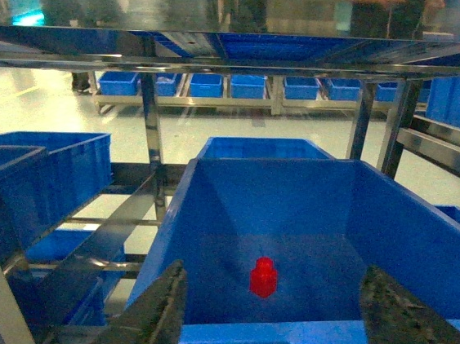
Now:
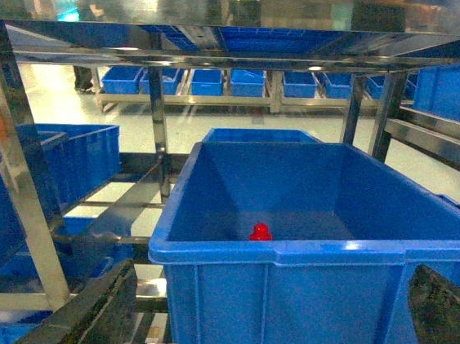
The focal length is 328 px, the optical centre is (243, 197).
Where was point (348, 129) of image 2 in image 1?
[357, 139]
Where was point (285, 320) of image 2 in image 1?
out of view
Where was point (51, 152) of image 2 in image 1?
[27, 170]
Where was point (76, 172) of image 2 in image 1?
[59, 189]
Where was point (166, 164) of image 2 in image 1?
[161, 175]
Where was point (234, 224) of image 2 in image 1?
[233, 251]
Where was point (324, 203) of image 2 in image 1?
[334, 225]
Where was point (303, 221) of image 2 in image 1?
[310, 247]
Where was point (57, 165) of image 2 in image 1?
[35, 184]
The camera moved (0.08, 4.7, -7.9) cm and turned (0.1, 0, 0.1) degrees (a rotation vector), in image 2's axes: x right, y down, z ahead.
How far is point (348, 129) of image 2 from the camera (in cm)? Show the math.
Same point in image 1: (357, 139)
Lens distortion: small
Corrected for the turn = (357, 139) rotated by (-0.1, 0, -0.1) degrees = (357, 139)
Shift in y = 139 - 129 = 10 px
Pixels from centre = 139 - 197 = -58 px
Depth = (focal length · move down - pixels from centre · move ahead) / shift = (328 · 4.7 - (-58) · (-7.9)) / 10 = (1541.6 - 458.2) / 10 = 1083.4 / 10 = 108.3 cm
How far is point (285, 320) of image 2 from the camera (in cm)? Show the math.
Same point in image 1: out of view, so can't triangulate
Estimated depth ≈ 33.3 cm
